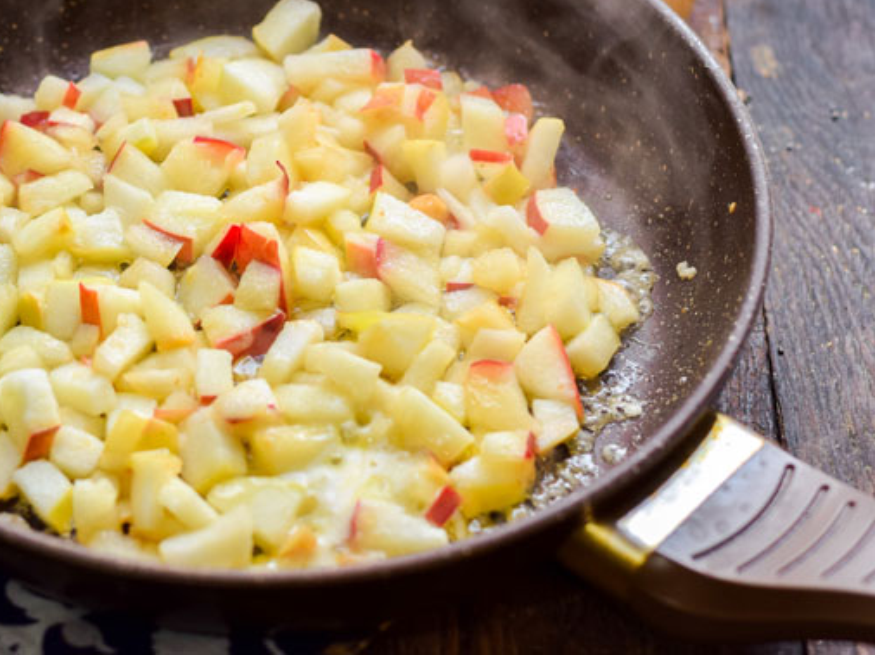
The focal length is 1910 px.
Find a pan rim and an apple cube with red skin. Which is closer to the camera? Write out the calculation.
Pan rim: pixel (139, 569), depth ≈ 44.9 cm
Apple cube with red skin: pixel (547, 370), depth ≈ 52.5 cm
Comparison: 44.9 < 52.5
Answer: pan rim
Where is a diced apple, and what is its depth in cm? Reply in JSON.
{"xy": [334, 68], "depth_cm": 60.5}
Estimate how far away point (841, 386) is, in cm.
56.3
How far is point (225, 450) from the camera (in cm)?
50.2
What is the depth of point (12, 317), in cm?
54.6
